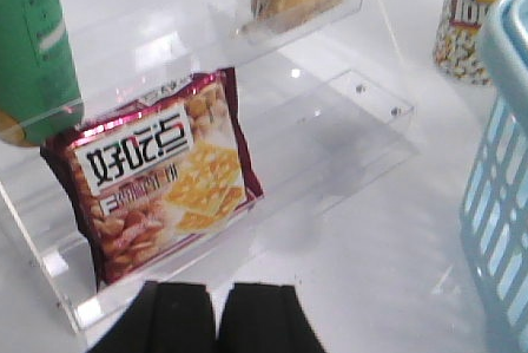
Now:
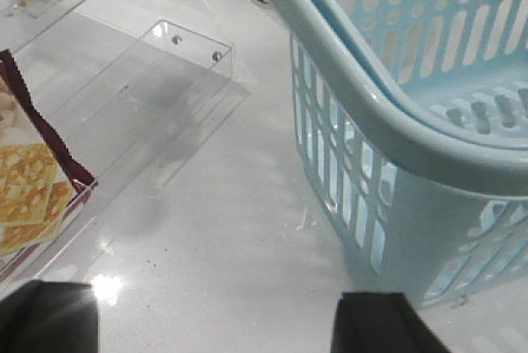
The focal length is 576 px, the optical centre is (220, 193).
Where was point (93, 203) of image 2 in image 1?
[255, 213]
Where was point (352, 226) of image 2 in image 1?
[507, 301]
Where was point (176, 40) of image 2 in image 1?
[359, 90]
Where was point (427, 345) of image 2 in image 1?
on the gripper
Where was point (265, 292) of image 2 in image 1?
[400, 338]
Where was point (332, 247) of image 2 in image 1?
[476, 317]
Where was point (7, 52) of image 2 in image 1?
[232, 69]
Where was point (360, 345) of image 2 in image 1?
on the gripper
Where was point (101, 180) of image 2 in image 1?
[268, 195]
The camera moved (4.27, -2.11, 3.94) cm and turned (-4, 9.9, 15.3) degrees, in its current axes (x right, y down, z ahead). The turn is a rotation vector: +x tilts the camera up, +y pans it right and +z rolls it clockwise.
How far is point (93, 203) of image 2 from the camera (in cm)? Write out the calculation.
Same point in image 1: (255, 213)
Lens distortion: small
Corrected for the turn = (255, 213) rotated by (4, -9.9, -15.3) degrees = (155, 176)
Parallax in x = 155 - 93 = 62 px
Pixels from centre = 155 - 220 = -65 px
Depth = (focal length * move right - pixels from centre * move ahead) / parallax = (576 * 4.27 - (-65) * 3.94) / 62 = (2459.52 - (-256.1)) / 62 = 2715.62 / 62 = 43.8 cm
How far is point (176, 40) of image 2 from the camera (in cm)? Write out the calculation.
Same point in image 1: (359, 90)
Lens distortion: small
Corrected for the turn = (359, 90) rotated by (4, -9.9, -15.3) degrees = (223, 31)
Parallax in x = 223 - 176 = 47 px
Pixels from centre = 223 - 220 = 3 px
Depth = (focal length * move right - pixels from centre * move ahead) / parallax = (576 * 4.27 - 3 * 3.94) / 47 = (2459.52 - 11.82) / 47 = 2447.7 / 47 = 52.1 cm
